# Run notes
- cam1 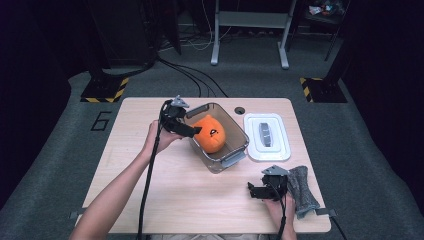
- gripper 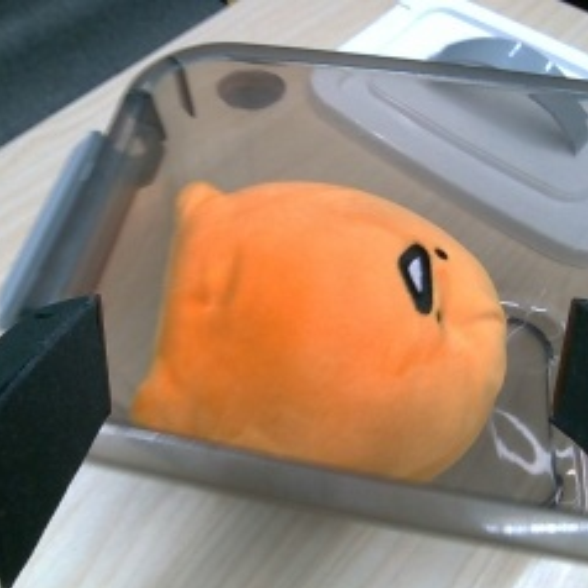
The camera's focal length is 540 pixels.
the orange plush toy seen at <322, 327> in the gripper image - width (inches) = 5.0
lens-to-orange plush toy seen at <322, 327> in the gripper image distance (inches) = 6.8
